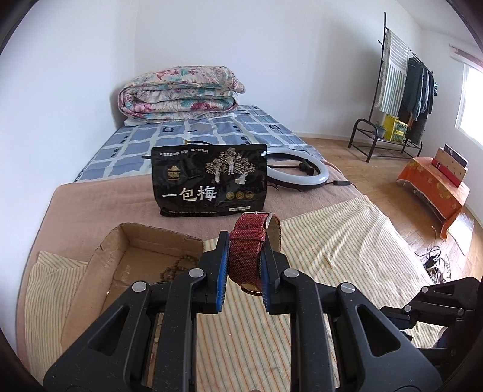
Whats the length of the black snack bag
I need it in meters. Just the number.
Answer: 0.232
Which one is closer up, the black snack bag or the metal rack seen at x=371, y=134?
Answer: black snack bag
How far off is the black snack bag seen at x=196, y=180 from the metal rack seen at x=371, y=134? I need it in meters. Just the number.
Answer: 1.989
